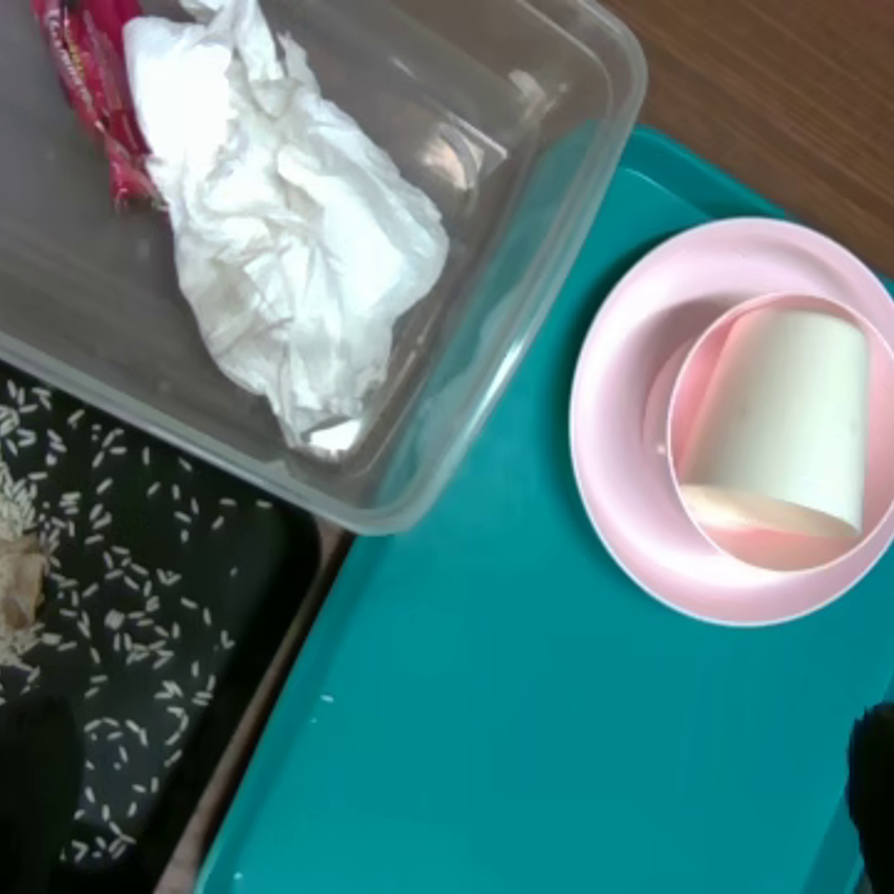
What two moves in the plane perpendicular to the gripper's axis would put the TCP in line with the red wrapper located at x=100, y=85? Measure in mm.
127 mm to the left / 64 mm up.

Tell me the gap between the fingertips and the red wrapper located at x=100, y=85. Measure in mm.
272 mm.

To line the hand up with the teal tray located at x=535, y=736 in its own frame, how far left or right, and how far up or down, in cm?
3.0 cm to the right / 20.9 cm down.

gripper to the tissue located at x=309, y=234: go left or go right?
Left.

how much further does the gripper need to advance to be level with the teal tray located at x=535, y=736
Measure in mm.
204 mm.

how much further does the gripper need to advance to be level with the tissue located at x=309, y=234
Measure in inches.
9.2 in.

